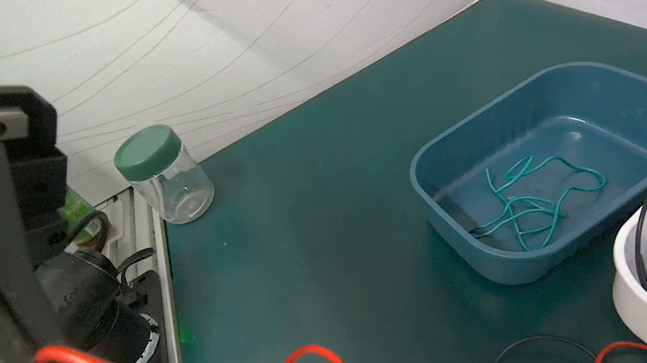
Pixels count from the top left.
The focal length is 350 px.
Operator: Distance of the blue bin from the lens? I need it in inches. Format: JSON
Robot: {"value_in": 15.6}
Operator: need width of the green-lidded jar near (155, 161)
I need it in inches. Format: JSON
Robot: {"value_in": 3.1}
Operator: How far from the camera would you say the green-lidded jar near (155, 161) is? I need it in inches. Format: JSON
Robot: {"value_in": 17.2}
